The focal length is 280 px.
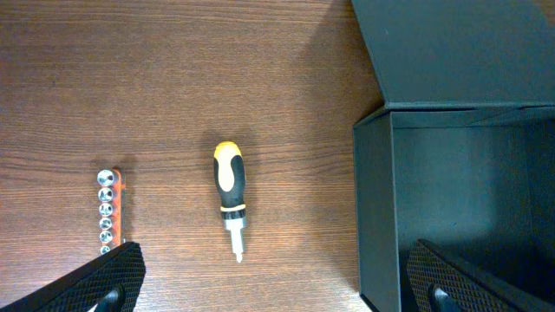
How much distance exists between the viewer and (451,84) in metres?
0.240

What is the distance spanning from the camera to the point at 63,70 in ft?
0.965

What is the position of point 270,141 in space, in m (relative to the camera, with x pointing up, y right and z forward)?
(0.016, -0.009, 0.301)

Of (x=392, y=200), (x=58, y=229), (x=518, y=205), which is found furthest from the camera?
(x=518, y=205)

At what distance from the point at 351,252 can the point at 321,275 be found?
0.040 meters

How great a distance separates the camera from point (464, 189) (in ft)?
1.012

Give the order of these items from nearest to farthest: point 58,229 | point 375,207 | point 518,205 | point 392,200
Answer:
point 392,200
point 375,207
point 58,229
point 518,205

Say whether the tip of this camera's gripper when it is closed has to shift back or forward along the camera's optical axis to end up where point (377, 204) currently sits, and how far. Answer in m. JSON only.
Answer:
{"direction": "forward", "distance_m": 0.151}

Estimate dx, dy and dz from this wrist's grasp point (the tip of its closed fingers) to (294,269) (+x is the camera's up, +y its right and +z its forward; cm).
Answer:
(-8.4, 1.8, 19.7)

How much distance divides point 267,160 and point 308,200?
0.060 meters

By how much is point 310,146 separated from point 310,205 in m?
0.064

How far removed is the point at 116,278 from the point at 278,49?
279 mm

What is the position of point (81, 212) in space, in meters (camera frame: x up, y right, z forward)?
(-0.057, -0.200, 0.284)

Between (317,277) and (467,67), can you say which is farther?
(317,277)

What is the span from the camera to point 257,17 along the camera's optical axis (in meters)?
0.310

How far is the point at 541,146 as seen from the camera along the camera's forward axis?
0.298 m

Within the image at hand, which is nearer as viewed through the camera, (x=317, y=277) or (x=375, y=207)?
(x=375, y=207)

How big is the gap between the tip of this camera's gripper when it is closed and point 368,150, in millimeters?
199

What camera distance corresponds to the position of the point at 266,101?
0.997ft

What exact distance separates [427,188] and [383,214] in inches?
4.08

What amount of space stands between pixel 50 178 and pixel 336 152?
0.973 ft

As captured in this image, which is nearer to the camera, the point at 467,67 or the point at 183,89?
the point at 467,67

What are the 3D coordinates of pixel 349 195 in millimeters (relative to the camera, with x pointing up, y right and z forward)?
(-41, 77, 301)

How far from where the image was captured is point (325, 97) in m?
0.308

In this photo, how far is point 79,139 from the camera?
289mm

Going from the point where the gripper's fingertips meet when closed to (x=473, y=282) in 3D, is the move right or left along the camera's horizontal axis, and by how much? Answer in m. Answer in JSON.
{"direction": "right", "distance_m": 0.047}

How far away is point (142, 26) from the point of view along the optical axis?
0.302m
